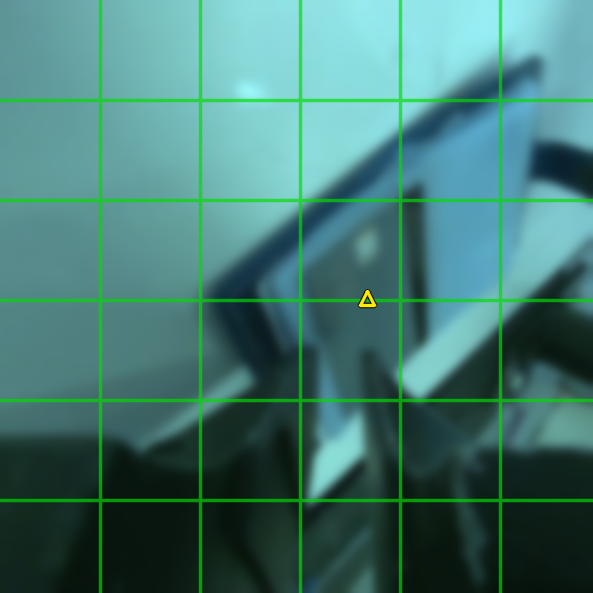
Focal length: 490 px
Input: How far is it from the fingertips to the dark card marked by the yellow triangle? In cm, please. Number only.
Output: 2.8
